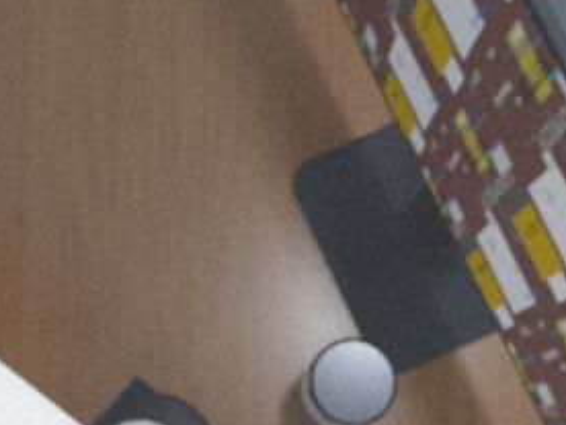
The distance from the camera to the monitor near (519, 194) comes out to 710 millimetres.
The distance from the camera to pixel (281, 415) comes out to 1023 millimetres.
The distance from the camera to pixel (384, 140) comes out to 1072 millimetres.
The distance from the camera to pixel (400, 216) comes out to 1056 millimetres.
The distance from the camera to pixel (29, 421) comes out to 345 millimetres.
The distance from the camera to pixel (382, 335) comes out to 1032 millimetres.
